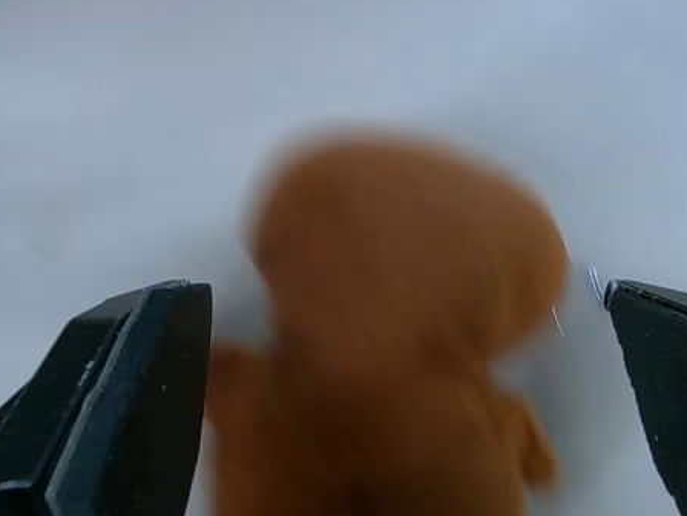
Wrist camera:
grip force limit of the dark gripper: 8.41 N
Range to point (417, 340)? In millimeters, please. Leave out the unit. 108
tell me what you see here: a blurry orange-brown soft toy sits on a pale surface, with a dark gripper jaw on either side of it.
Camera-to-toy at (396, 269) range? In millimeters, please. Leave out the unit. 111
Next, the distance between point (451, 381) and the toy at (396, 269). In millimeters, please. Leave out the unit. 22
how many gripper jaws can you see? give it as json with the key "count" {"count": 2}
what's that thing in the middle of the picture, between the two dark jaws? it looks like a fuzzy brown stuffed toy, though it's quite blurry.
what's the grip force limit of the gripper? 8.41 N
